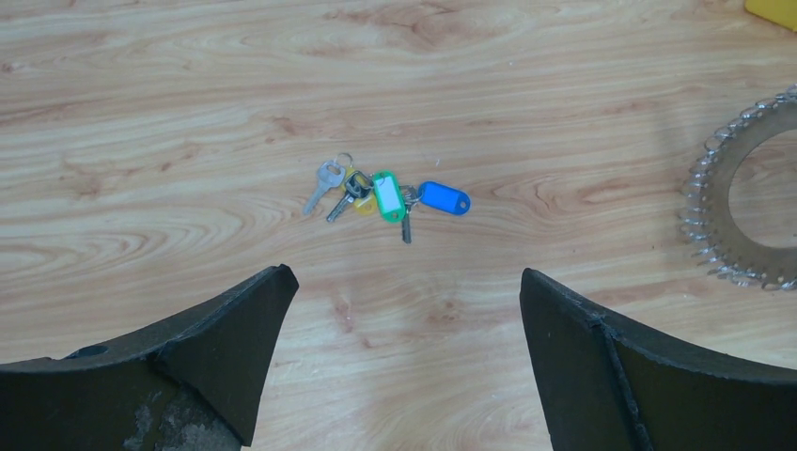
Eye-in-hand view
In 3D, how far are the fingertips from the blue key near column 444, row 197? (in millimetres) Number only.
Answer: 221
